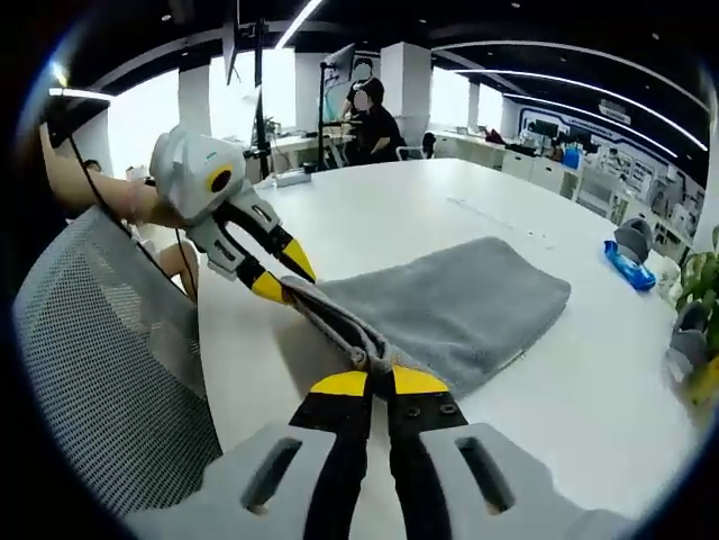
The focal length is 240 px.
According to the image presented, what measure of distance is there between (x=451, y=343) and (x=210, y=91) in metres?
4.849

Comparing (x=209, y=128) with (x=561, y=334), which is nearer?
(x=561, y=334)

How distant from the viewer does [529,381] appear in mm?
168

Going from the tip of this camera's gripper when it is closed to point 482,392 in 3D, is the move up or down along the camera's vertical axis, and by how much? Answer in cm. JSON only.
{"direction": "down", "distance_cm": 5.8}

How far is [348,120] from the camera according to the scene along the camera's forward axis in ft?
5.745

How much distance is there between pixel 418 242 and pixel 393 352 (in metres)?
0.278

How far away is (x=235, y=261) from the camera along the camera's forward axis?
0.637 ft

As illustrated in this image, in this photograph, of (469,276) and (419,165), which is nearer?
(469,276)

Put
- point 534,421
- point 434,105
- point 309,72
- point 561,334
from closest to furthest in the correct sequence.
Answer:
1. point 534,421
2. point 561,334
3. point 309,72
4. point 434,105

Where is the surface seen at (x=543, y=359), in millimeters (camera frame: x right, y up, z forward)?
(179, -102, 187)

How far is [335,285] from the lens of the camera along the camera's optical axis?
273 millimetres

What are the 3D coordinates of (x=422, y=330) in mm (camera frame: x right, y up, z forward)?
(50, -67, 225)

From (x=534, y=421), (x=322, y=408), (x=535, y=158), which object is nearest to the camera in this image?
(x=322, y=408)

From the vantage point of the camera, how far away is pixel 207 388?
0.161 meters

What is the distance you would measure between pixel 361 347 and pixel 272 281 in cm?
12.2

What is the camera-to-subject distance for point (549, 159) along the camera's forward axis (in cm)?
225.8

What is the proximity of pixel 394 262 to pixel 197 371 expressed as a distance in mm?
289

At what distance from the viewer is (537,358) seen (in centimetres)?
18.9

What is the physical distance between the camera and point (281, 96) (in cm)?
334.8

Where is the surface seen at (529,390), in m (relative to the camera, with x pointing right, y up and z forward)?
(0.146, -0.120, 0.160)

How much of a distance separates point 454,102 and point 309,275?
5.976 metres

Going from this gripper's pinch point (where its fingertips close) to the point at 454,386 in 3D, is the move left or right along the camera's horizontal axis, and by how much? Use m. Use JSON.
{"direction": "right", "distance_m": 0.058}

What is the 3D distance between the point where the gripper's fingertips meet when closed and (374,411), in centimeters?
7.3

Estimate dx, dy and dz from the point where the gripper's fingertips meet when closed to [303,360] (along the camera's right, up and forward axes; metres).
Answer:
(-0.076, -0.037, 0.075)

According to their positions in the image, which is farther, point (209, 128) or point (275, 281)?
point (209, 128)

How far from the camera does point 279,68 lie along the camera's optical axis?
3.016 m

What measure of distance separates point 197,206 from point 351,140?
7.875 ft
